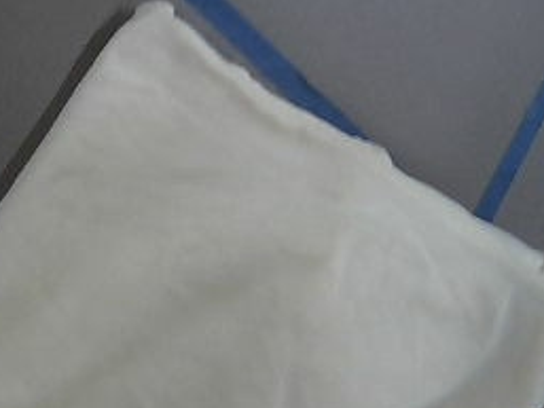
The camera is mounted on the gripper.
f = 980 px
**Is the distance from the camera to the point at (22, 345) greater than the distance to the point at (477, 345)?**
no

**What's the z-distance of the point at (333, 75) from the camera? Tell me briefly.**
In this image, the depth of the point at (333, 75) is roughly 33.8 cm.

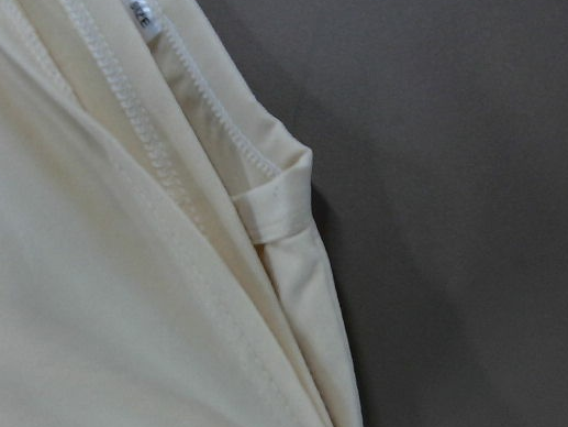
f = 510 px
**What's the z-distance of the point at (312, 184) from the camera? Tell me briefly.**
In this image, the depth of the point at (312, 184) is roughly 18.0 cm.

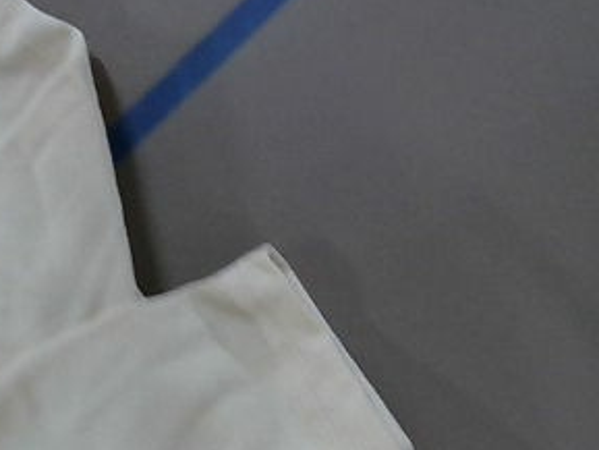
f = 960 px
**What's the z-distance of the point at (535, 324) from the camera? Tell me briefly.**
In this image, the depth of the point at (535, 324) is roughly 26.6 cm.

